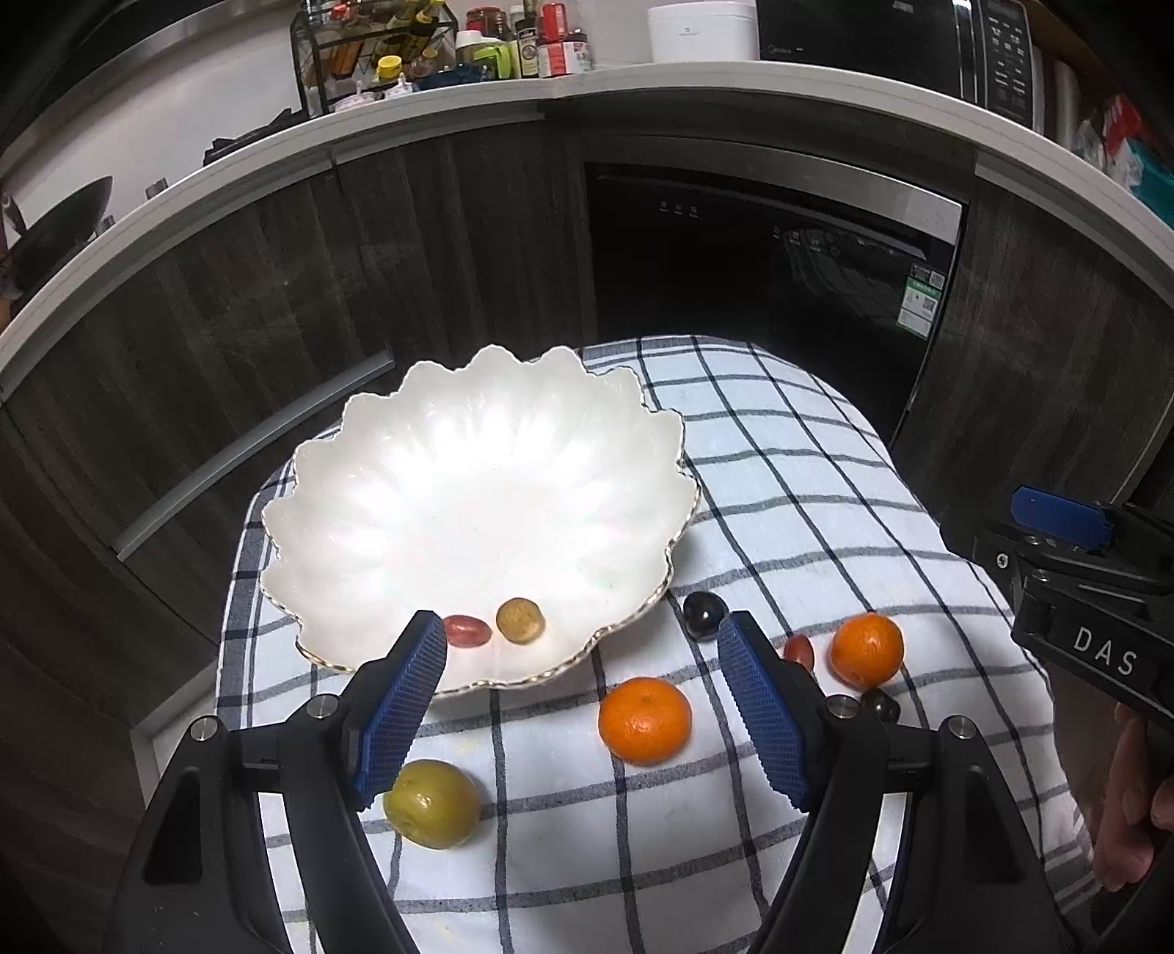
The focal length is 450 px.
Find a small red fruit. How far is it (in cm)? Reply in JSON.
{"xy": [467, 630], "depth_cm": 24.5}
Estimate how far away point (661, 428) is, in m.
0.29
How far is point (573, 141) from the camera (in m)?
0.59
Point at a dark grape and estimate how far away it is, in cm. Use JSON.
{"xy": [705, 613], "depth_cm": 24.1}
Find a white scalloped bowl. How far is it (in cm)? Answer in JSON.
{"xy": [412, 470], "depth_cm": 35.1}
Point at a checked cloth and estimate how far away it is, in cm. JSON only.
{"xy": [793, 470], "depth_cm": 32.8}
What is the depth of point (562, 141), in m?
0.60
